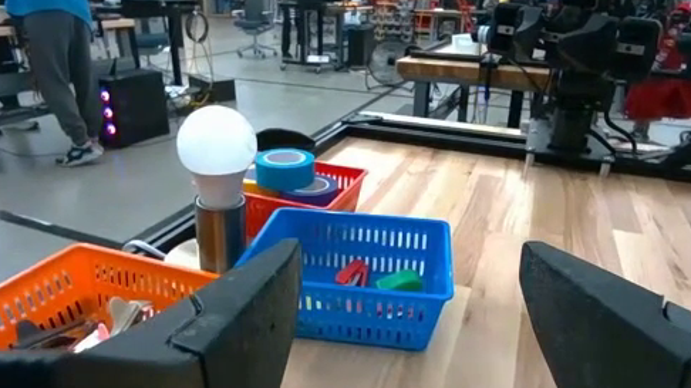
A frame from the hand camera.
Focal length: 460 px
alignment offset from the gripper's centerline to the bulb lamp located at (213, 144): Left: 128 mm, then down: 27 mm.
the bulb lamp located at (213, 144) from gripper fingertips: 264 mm.
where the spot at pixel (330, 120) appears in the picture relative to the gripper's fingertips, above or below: Above.
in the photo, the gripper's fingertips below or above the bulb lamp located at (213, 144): Below.
